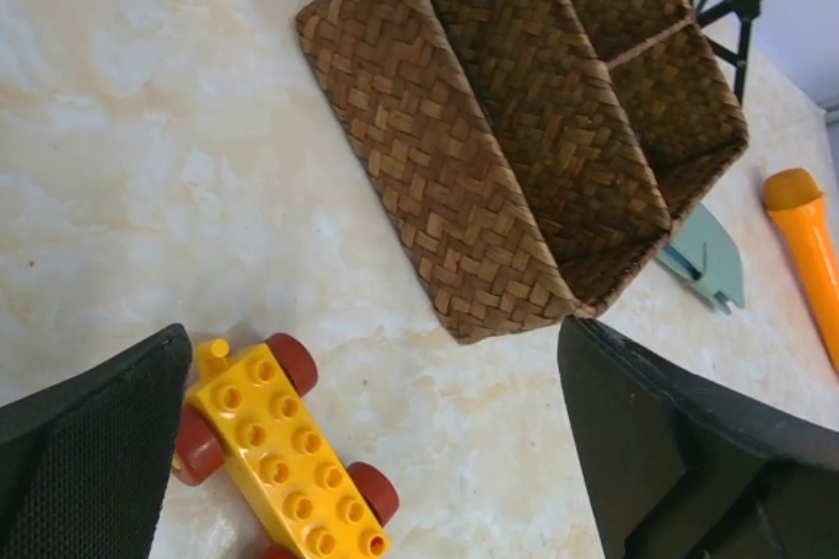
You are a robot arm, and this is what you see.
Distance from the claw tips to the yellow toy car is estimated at 4.4 inches.
